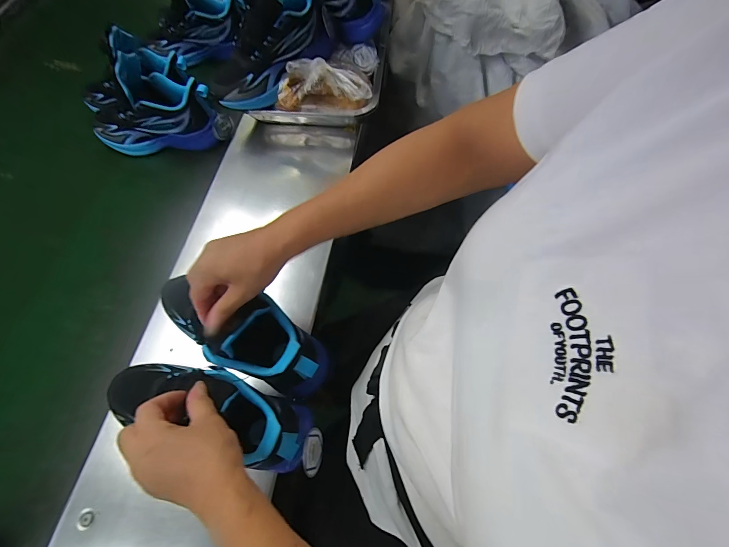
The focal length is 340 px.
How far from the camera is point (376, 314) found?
3.807 ft

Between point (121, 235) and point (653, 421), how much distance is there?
0.72 m

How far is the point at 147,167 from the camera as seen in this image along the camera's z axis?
2.132 feet

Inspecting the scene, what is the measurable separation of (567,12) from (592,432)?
1.18 m

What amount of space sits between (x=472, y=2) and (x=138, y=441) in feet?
3.35

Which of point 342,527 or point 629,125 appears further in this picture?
point 342,527

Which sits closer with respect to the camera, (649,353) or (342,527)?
(649,353)

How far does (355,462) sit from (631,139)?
0.37 meters

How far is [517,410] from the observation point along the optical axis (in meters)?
0.16

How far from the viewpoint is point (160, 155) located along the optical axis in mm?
657

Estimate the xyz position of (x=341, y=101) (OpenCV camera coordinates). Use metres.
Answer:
(-0.039, -0.287, 0.565)

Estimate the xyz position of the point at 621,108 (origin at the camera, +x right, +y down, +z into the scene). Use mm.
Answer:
(126, -81, 166)

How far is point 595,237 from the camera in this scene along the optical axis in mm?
153

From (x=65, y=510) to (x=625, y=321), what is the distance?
1.903 ft

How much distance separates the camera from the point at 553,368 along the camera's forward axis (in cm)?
15.6

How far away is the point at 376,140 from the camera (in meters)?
0.90

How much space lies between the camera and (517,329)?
0.17m

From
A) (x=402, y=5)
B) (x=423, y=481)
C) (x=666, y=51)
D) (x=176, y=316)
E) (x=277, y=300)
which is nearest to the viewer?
(x=666, y=51)

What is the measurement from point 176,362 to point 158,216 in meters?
0.31

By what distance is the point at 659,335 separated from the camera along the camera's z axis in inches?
5.02

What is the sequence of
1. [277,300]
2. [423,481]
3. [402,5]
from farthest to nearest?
[402,5], [277,300], [423,481]

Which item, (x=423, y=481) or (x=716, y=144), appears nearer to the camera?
(x=716, y=144)

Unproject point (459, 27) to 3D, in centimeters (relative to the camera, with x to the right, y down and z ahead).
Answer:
(22.8, -58.9, 80.9)
